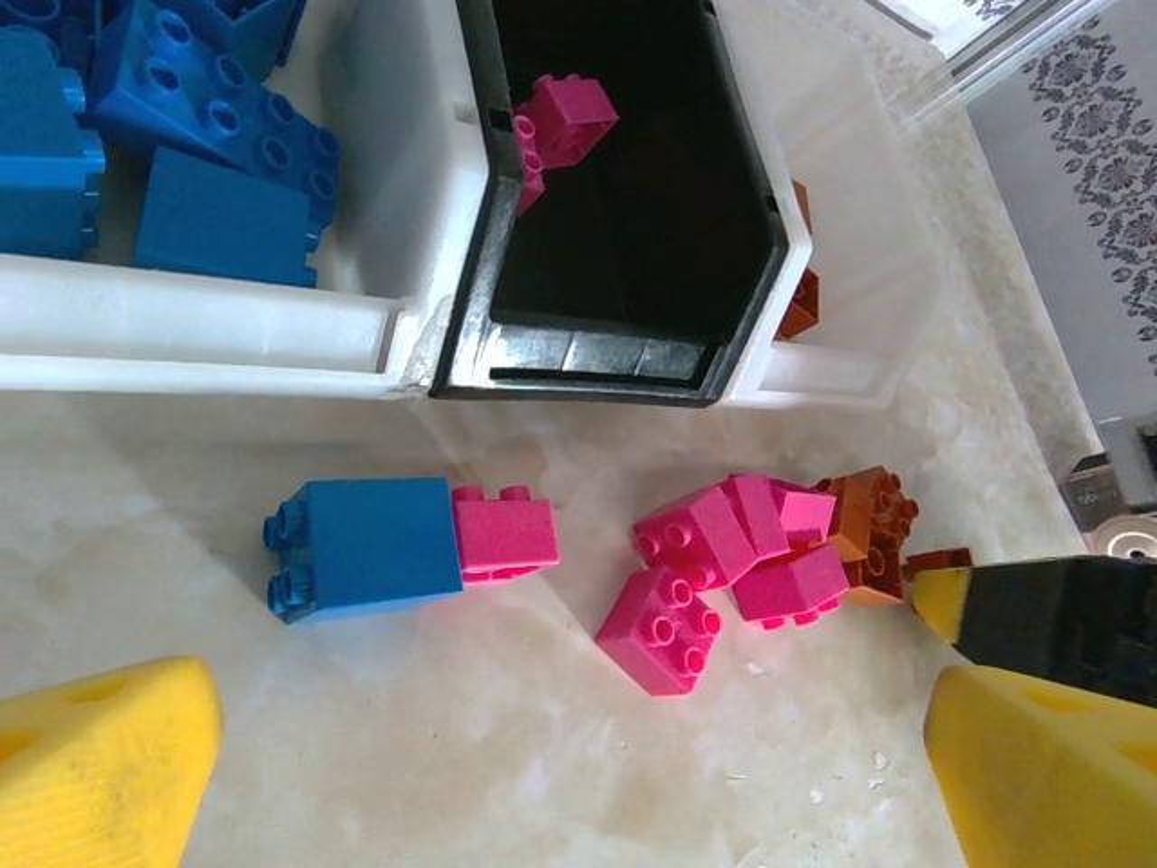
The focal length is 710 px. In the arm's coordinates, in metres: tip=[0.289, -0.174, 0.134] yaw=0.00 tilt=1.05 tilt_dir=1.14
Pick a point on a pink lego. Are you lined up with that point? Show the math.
Pink lego: pixel (503, 532)
Where the gripper would land if lowered vertically: (296, 736)
Offset right in the image ≈ 0.038 m
Offset up in the image ≈ 0.053 m
Image right, in the arm's axes = (cos(yaw), sin(yaw)) = (cos(0.00), sin(0.00)) = (1.000, 0.000)
Image up, in the arm's axes = (-sin(yaw), cos(yaw)) = (0.000, 1.000)
Move = offset right × image right + offset up × image up = 0.038 × (1.000, 0.000) + 0.053 × (0.000, 1.000) = (0.038, 0.053) m
Goal = tip + move = (0.289, -0.174) + (0.038, 0.053) = (0.327, -0.121) m
Distance to move = √(0.038² + 0.053²) = 0.065 m
Lined up (within 0.02 m)? 0.065 ≥ 0.02, so no
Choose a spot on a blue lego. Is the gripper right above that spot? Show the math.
Blue lego: pixel (371, 543)
Where the gripper would land if lowered vertically: (296, 736)
Offset right in the image ≈ 0.001 m
Offset up in the image ≈ 0.043 m
Image right, in the arm's axes = (cos(yaw), sin(yaw)) = (cos(0.00), sin(0.00)) = (1.000, 0.000)
Image up, in the arm's axes = (-sin(yaw), cos(yaw)) = (0.000, 1.000)
Move = offset right × image right + offset up × image up = 0.001 × (1.000, 0.000) + 0.043 × (0.000, 1.000) = (0.001, 0.043) m
Goal = tip + move = (0.289, -0.174) + (0.001, 0.043) = (0.290, -0.131) m
Distance to move = √(0.001² + 0.043²) = 0.043 m
Lined up (within 0.02 m)? 0.043 ≥ 0.02, so no
